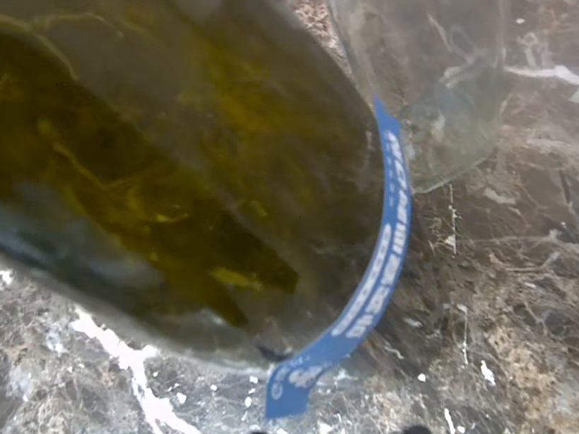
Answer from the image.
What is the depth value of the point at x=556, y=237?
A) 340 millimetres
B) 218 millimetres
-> B
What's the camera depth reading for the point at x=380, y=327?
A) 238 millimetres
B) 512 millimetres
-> A
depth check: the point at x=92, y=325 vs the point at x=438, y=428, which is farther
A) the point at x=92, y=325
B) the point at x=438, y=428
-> A
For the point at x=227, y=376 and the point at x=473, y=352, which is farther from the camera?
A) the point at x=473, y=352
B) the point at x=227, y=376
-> B
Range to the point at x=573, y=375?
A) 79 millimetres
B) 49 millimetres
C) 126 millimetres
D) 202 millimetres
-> D
